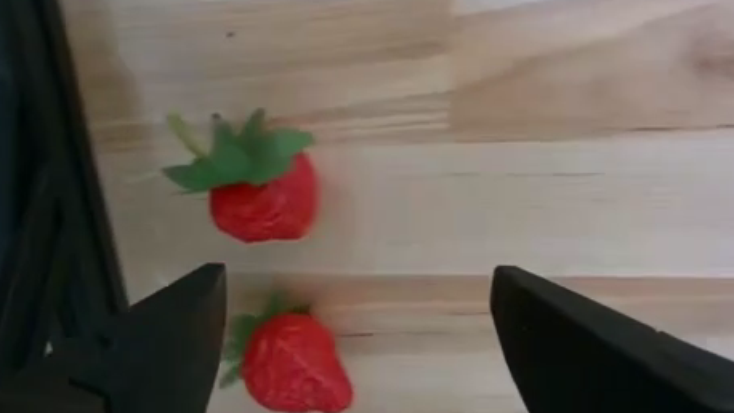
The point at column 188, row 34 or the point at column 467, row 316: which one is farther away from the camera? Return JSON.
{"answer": "point at column 467, row 316"}
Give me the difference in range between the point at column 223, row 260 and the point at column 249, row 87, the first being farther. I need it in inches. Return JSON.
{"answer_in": 1.0}
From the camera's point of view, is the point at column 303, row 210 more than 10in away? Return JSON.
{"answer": false}
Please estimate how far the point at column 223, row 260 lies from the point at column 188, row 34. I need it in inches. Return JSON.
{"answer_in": 3.0}
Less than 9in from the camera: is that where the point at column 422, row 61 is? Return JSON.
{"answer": true}
